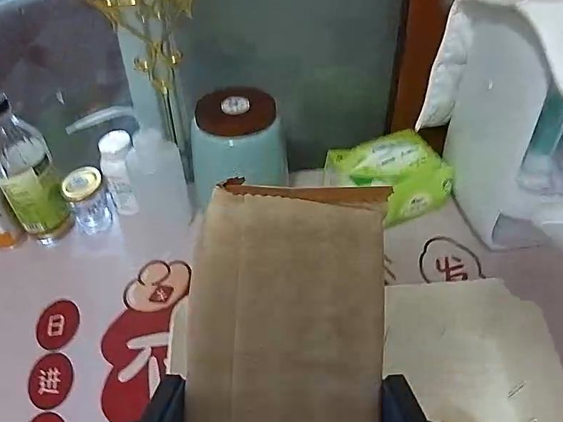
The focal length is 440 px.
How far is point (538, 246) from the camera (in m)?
0.481
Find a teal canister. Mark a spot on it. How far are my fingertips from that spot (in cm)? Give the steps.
Where the fingertips would meet: pixel (276, 390), depth ≈ 13.1 cm
Teal canister: pixel (237, 140), depth ≈ 41.5 cm
Forward = object depth - fingertip depth = 41.5 - 13.1 = 28.4 cm
Right of the fingertips ≈ -3.8 cm
Down from the fingertips ≈ -16.6 cm
Total distance = √(forward² + right² + down²) = √(28.4² + (-3.8)² + (-16.6)²) = 33.1 cm
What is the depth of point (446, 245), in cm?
48.2
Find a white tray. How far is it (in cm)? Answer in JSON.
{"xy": [476, 357], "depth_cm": 39.5}
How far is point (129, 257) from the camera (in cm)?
48.1
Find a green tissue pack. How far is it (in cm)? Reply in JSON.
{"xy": [400, 159], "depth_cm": 46.8}
